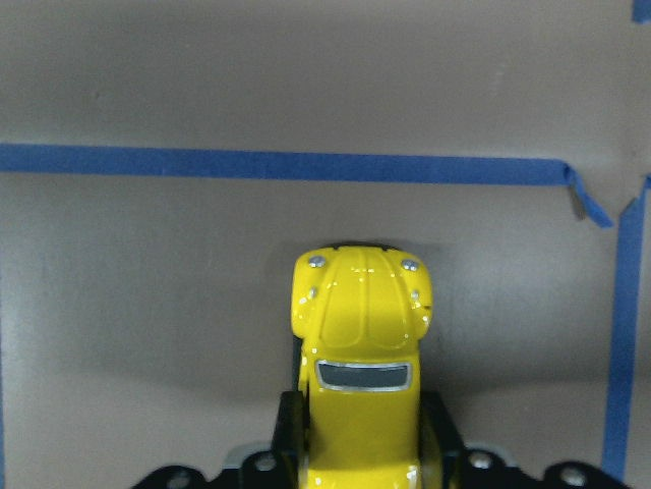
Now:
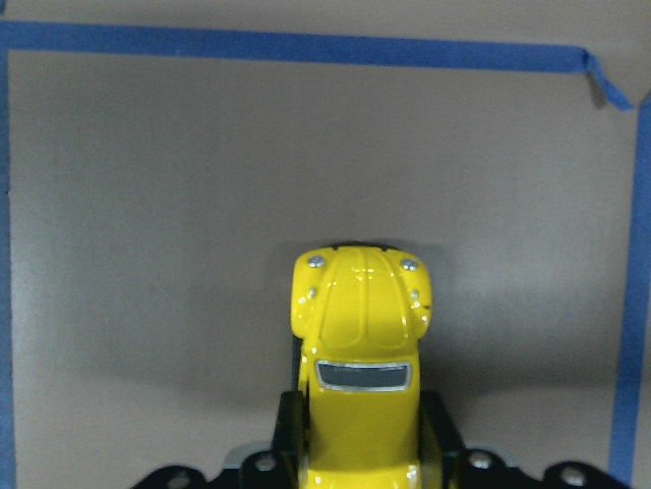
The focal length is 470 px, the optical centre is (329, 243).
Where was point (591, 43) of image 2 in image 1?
[572, 156]
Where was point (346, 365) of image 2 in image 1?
moved
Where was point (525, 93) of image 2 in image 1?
[507, 206]
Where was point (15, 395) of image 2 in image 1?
out of view
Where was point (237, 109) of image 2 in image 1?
[221, 225]
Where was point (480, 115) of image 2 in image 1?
[463, 228]
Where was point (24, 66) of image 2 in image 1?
[6, 185]
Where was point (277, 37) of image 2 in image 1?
[260, 154]
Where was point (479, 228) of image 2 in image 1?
[462, 338]
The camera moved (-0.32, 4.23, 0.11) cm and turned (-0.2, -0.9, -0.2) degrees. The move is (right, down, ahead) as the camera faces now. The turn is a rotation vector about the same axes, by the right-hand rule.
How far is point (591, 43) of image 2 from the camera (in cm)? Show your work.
In image 1: (572, 156)
Lens distortion: small
With the camera's turn undone = (572, 156) rotated by (0.2, 0.9, 0.2) degrees = (582, 154)
Disparity in y = 154 − 43 = 111 px
Pixels from centre = 154 − 243 = -89 px
Depth = (focal length × move down − pixels from centre × move ahead) / disparity = (470 × 4.23 − (-89) × 0.11) / 111 = (1988.1 − (-9.79)) / 111 = 1997.89 / 111 = 18.0 cm
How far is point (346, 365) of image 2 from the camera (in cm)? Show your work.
In image 1: it moved, so can't triangulate
Depth ≈ 14.3 cm
